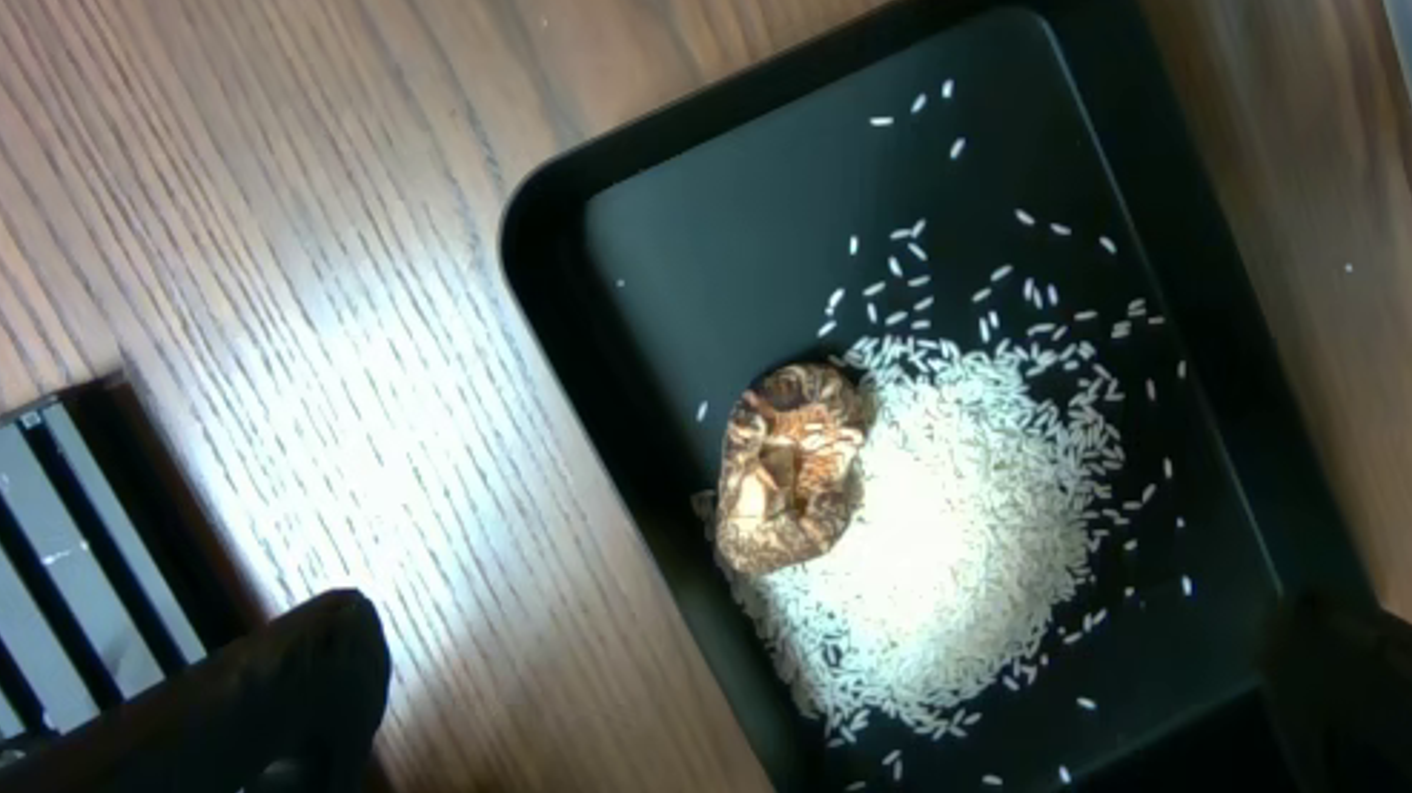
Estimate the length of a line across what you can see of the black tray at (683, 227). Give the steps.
True span ≈ 19.4 cm
Edges: (675, 593), (1262, 322)
Apparent span = sqrt((1262 - 675)^2 + (593 - 322)^2) = 647 px
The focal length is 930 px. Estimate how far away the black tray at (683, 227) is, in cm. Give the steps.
Distance = focal length * true span / apparent span = 930 * 19.4 / 647 = 27.9 cm
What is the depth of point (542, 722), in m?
0.300
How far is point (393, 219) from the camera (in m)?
0.278
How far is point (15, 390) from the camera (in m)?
0.272
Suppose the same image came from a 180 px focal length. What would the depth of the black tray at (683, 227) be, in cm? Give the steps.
Distance = focal length * true span / apparent span = 180 * 19.4 / 647 = 5.4 cm
